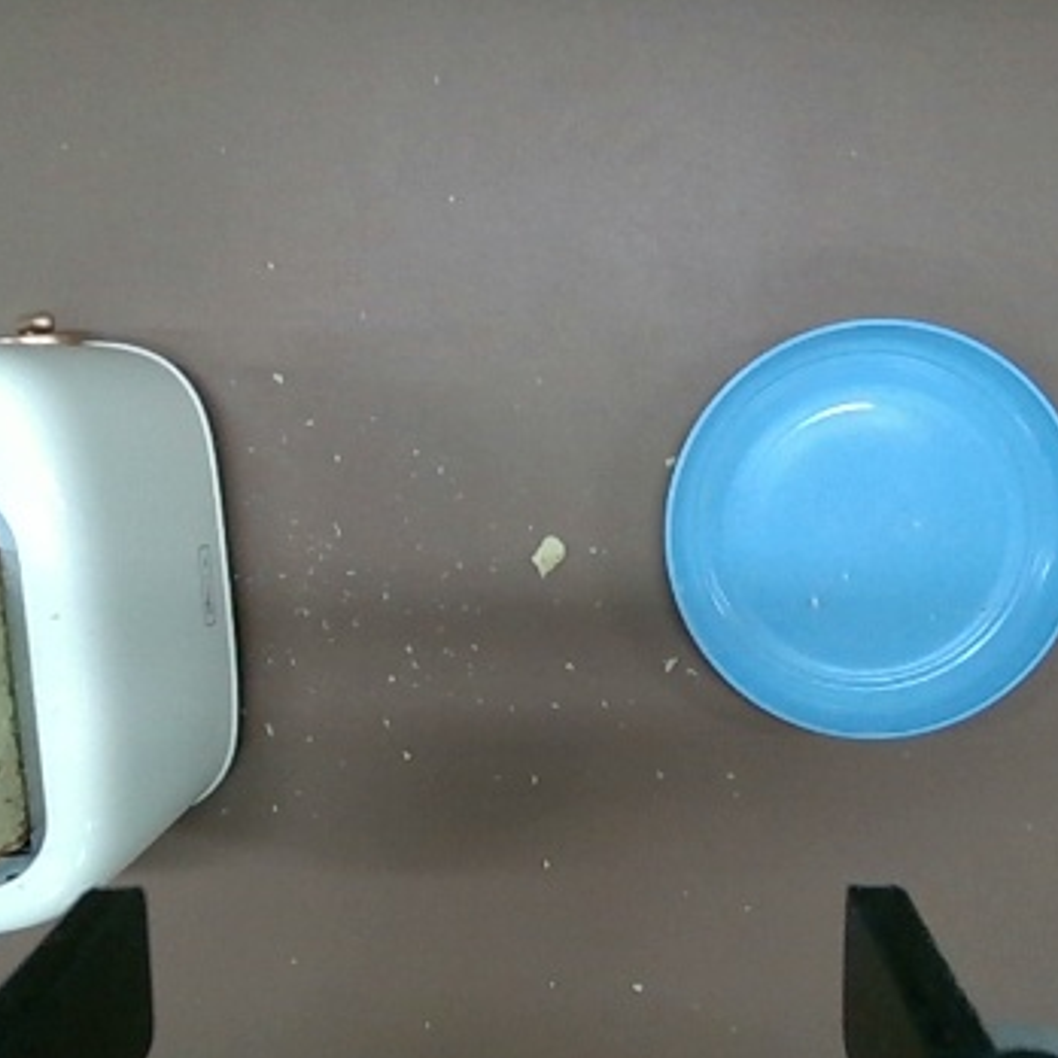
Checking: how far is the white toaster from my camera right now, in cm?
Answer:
45.4
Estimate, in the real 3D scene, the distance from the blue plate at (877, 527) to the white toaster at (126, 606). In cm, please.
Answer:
33.9
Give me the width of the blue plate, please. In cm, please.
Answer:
20.1
